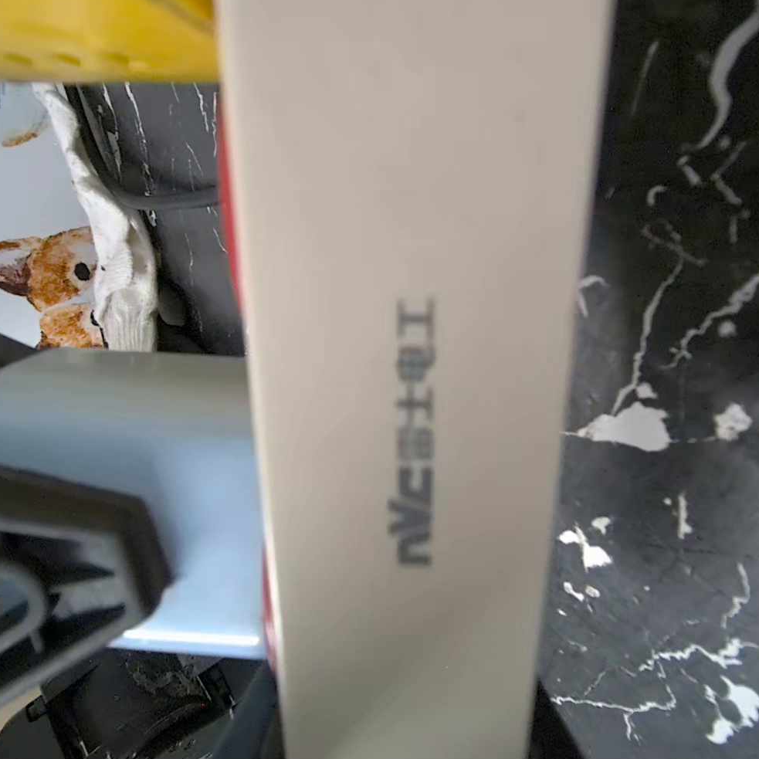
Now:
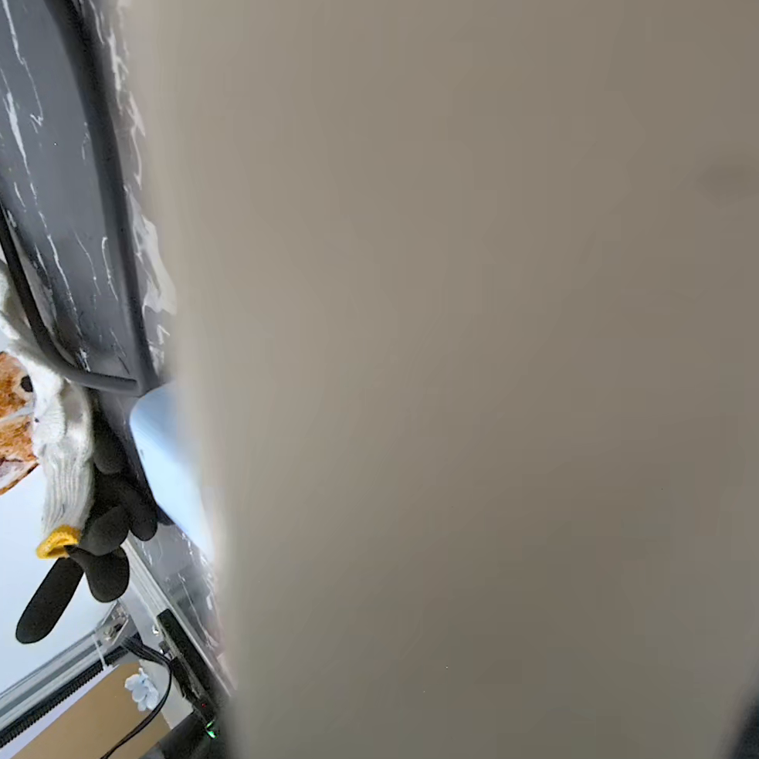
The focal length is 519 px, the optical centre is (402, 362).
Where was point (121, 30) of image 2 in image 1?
out of view
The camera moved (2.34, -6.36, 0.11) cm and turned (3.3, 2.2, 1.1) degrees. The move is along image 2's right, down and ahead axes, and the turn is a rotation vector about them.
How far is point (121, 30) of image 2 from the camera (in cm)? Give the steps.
In image 1: out of view, so can't triangulate
Depth ≈ 12.6 cm
